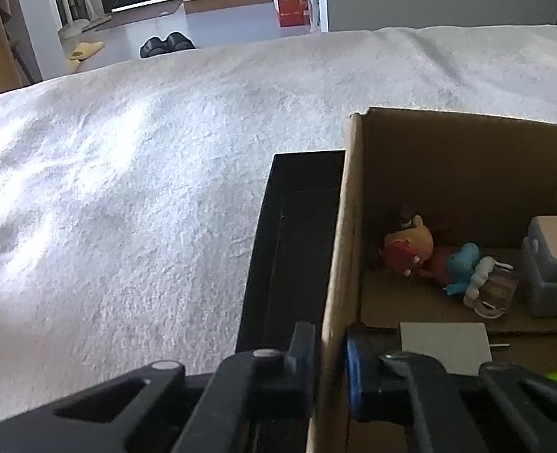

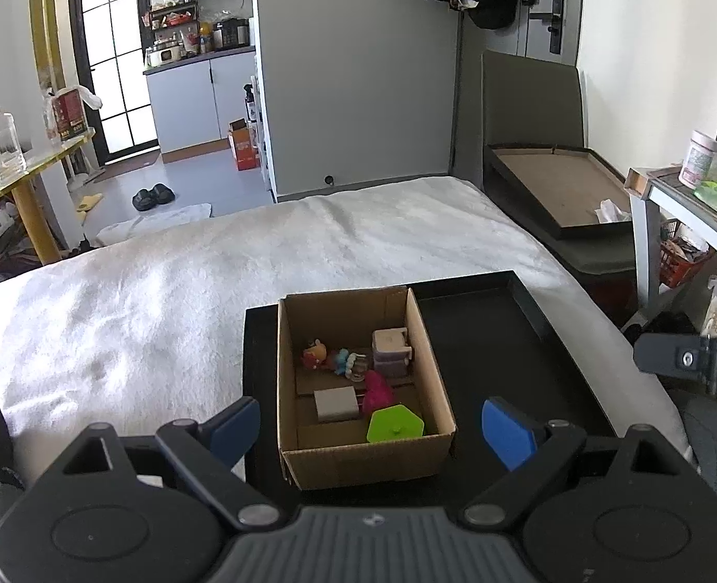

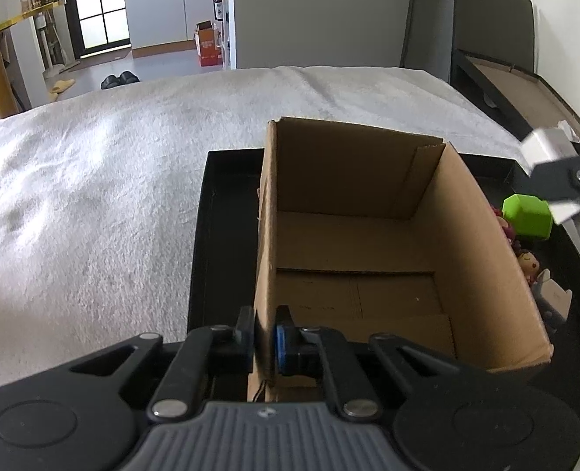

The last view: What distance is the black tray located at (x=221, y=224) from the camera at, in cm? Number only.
28.9

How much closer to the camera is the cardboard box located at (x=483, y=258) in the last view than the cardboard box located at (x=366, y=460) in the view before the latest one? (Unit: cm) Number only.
11.6

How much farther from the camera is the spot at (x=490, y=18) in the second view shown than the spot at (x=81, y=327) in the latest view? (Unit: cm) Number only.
92.7

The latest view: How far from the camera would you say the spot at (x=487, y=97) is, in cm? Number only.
62.4

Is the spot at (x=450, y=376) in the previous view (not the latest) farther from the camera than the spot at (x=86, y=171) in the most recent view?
yes

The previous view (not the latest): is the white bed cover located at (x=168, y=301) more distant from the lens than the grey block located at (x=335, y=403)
yes

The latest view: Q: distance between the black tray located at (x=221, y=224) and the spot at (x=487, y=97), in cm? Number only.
71.1

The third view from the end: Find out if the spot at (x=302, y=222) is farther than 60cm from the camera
no

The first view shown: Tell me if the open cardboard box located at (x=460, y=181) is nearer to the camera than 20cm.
no

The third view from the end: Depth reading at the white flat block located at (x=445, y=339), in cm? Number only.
21.2

